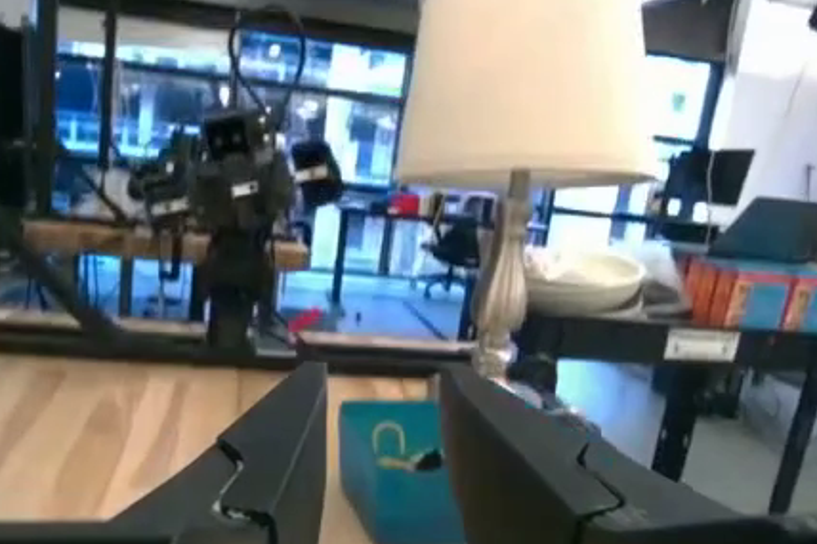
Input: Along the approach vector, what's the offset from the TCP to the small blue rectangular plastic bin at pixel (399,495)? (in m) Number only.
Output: 0.249
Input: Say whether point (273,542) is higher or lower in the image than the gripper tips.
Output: lower
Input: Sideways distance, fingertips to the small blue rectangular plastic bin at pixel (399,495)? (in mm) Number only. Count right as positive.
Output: 31
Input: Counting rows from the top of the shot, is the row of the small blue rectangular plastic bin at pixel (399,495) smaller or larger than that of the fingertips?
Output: larger
